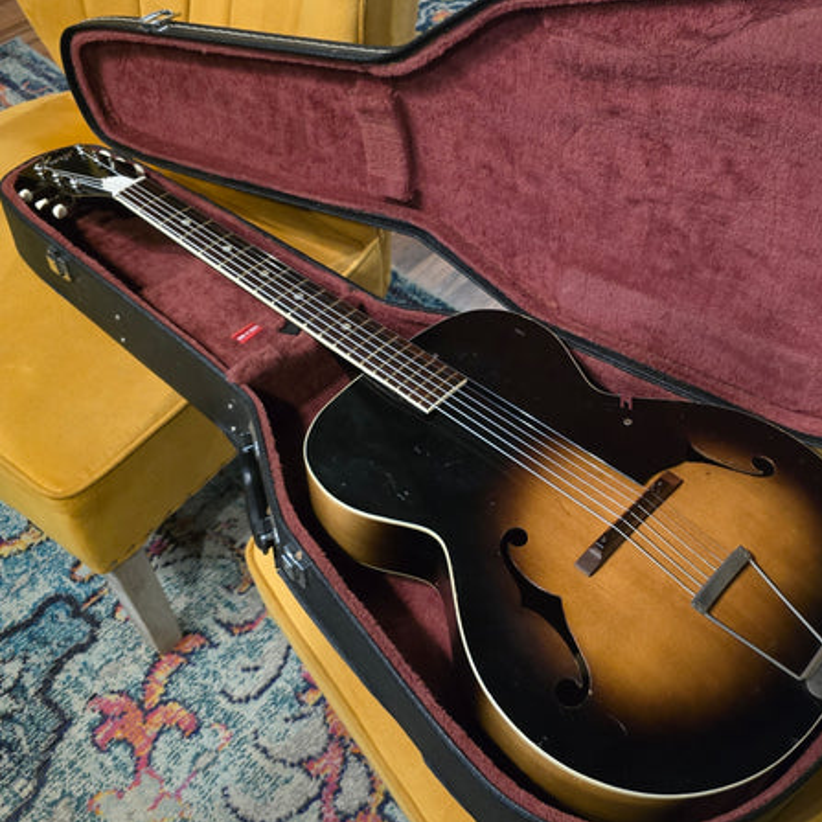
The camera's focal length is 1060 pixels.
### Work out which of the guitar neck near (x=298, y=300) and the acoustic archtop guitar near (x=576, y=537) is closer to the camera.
The acoustic archtop guitar

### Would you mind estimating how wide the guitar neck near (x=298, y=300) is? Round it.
Roughly 2 in

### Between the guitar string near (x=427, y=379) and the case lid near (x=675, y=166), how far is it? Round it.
Roughly 13 in

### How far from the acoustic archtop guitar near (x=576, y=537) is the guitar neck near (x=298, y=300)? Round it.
Roughly 17 in

